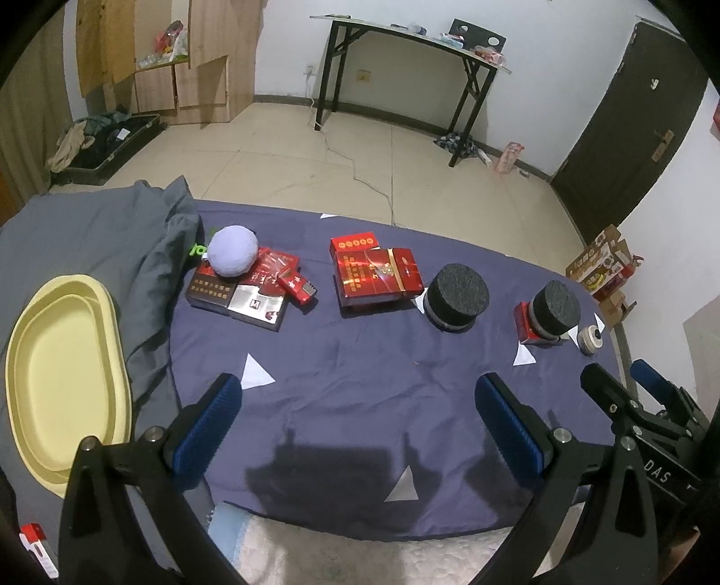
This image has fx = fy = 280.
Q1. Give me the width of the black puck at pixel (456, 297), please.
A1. 2.5 inches

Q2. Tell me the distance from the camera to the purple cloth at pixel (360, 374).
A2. 10.8 inches

